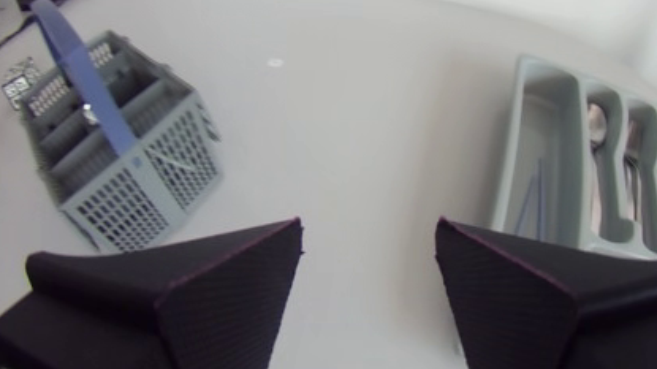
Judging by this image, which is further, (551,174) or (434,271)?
(551,174)

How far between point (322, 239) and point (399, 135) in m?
0.15

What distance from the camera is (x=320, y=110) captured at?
16.48 inches

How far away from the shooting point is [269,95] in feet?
1.44

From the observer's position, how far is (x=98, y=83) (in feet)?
0.64

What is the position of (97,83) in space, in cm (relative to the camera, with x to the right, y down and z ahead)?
(-15.3, -5.9, 19.4)

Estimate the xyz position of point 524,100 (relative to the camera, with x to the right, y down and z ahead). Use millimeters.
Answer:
(253, -104, 407)

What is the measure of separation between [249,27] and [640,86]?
2.229ft

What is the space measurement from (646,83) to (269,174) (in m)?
0.64

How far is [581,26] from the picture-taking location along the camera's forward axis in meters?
0.51

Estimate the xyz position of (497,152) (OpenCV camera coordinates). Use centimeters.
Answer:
(18.7, -3.2, 36.8)

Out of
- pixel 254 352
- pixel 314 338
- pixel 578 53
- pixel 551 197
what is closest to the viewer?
pixel 254 352

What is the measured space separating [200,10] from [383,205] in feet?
1.69

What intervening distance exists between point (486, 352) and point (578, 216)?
26.8cm

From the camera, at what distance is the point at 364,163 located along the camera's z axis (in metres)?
0.37

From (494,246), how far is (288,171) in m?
0.31

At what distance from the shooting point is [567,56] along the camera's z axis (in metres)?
0.47

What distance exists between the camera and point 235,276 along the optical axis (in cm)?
6.7

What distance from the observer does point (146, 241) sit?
12.03 inches

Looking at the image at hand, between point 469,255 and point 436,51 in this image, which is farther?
point 436,51

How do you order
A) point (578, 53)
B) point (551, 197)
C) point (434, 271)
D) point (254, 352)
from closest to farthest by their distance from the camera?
point (254, 352) < point (434, 271) < point (551, 197) < point (578, 53)

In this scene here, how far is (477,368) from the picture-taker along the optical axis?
0.08 meters

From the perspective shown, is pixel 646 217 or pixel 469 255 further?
pixel 646 217
